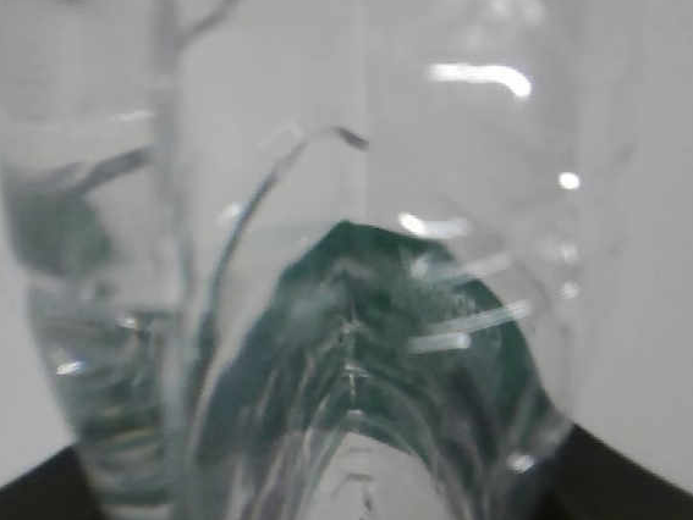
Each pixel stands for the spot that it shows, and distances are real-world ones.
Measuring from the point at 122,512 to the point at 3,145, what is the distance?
244 mm

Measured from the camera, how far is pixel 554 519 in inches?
2.60

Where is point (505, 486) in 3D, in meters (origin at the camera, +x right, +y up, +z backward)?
(0.021, -0.031, -0.084)

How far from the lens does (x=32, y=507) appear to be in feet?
0.214

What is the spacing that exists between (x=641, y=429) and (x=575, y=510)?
0.287m

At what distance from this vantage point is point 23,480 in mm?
71

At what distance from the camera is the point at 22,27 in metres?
0.256

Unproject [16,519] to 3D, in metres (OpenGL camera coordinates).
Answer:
(-0.034, -0.026, -0.062)

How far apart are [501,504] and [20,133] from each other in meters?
0.259

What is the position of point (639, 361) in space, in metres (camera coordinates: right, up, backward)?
(0.150, -0.052, -0.316)

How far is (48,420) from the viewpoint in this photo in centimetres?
32.7

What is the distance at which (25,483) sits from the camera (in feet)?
0.231

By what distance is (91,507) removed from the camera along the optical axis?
0.213 feet

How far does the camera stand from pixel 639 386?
0.316 meters

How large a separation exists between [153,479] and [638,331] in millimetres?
295

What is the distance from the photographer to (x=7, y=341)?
285mm
